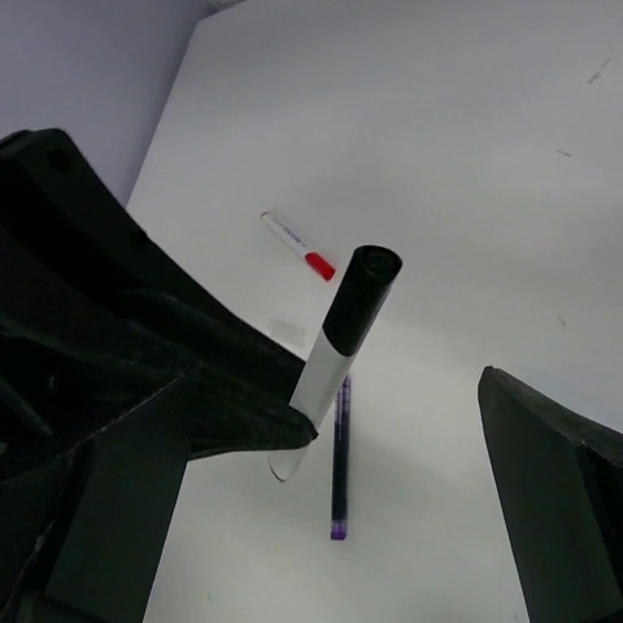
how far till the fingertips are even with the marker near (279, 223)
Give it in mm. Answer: Roughly 292 mm
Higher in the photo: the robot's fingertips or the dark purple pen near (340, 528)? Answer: The robot's fingertips
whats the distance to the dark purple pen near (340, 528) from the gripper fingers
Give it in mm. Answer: Roughly 219 mm
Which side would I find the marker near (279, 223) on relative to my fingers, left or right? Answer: Left
